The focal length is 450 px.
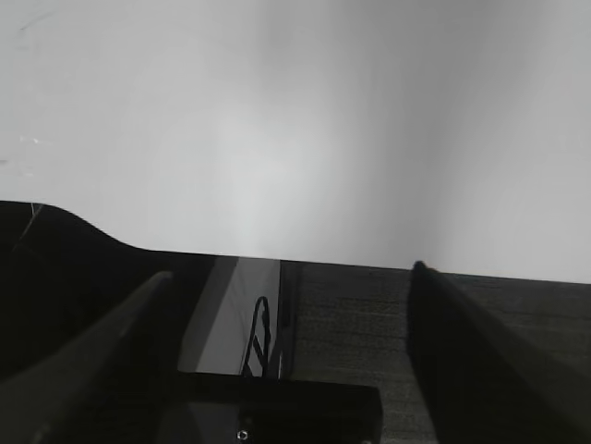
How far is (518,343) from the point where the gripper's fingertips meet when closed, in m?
0.06

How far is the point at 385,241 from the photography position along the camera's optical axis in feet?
0.84

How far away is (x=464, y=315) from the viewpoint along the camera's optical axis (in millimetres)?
94

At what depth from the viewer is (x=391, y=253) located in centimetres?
26.0

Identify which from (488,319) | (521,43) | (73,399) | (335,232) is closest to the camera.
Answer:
(73,399)

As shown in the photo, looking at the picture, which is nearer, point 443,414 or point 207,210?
point 443,414

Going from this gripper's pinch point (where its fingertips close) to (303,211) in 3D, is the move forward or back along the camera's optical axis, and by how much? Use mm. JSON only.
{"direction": "forward", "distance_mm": 133}

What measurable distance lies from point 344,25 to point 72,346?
0.19m

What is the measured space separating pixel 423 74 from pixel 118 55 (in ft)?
0.50

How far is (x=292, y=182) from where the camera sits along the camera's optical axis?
0.25 m

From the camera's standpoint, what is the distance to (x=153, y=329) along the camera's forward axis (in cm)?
9.9

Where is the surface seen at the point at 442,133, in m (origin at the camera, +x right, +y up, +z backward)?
(0.075, 0.037, -0.235)

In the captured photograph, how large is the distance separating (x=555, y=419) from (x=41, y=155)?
266 millimetres

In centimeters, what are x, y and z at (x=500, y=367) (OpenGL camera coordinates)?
(3.4, -2.7, -7.6)

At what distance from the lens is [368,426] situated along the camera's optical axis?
0.914ft

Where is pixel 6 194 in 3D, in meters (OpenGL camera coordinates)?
(-0.167, 0.006, -0.262)

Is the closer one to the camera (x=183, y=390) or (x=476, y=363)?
(x=476, y=363)

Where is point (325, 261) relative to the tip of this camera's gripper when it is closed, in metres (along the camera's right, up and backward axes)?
(0.017, -0.007, -0.143)

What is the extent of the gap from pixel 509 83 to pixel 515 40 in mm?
20

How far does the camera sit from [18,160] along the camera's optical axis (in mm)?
254

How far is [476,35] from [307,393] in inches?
8.75

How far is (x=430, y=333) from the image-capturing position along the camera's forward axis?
105 millimetres

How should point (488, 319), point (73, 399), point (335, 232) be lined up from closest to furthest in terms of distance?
point (73, 399) < point (488, 319) < point (335, 232)

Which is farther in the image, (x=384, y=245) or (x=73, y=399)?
(x=384, y=245)

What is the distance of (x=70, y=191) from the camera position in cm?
25.9

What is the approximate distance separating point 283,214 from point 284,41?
9.1 centimetres

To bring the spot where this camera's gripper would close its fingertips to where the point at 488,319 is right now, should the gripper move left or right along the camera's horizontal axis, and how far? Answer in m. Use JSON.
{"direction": "right", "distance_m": 0.040}
